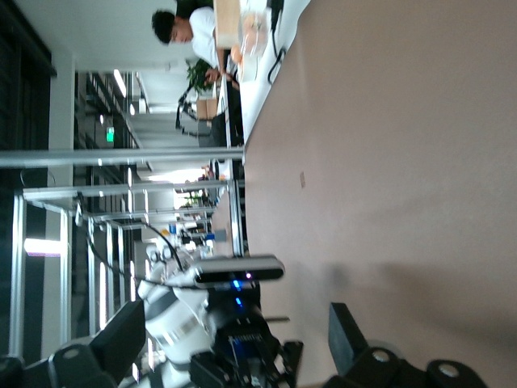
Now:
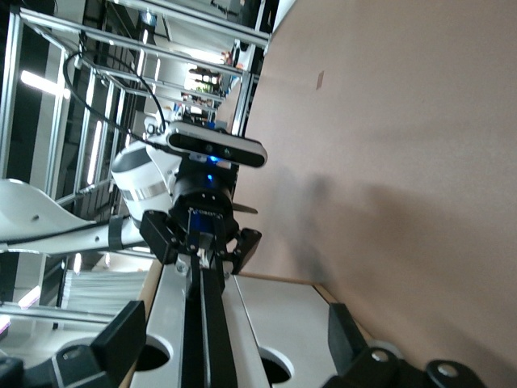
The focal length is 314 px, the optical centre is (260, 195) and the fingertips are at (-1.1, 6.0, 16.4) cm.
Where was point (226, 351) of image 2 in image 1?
out of view
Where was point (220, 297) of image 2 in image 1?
out of view
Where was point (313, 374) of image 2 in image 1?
out of view
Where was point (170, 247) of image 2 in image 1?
[226, 386]
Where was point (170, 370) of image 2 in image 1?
out of view
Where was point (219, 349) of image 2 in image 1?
out of view
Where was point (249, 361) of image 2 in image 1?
out of view
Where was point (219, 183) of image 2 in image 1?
[248, 303]
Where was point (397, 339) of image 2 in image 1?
out of view
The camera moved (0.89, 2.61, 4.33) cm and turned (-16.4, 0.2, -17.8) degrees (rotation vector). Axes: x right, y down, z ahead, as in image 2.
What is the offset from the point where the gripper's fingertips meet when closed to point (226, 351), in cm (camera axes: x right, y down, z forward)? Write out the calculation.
In image 1: out of view, so can't triangulate
Estimated depth ≈ 15.6 cm
Right of the camera = (x - centre x) · depth / focal length = (226 - 260) · 15.6 / 314 = -1.7 cm
Down from the camera = (y - centre y) · depth / focal length = (351 - 195) · 15.6 / 314 = 7.8 cm
From the fingertips = (right, down, depth) - fingertips = (-1.7, 7.8, 15.6) - (-1.1, 6.0, 16.4) = (-0.6, 1.8, -0.8) cm
Between the fingers? maybe
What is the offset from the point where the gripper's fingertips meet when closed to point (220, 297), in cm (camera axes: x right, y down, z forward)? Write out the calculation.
In image 1: out of view, so can't triangulate
Estimated depth ≈ 20.7 cm
Right of the camera = (x - centre x) · depth / focal length = (220 - 260) · 20.7 / 314 = -2.6 cm
Down from the camera = (y - centre y) · depth / focal length = (297 - 195) · 20.7 / 314 = 6.7 cm
From the fingertips = (right, down, depth) - fingertips = (-2.6, 6.7, 20.7) - (-1.1, 6.0, 16.4) = (-1.5, 0.7, 4.3) cm
Between the fingers? no
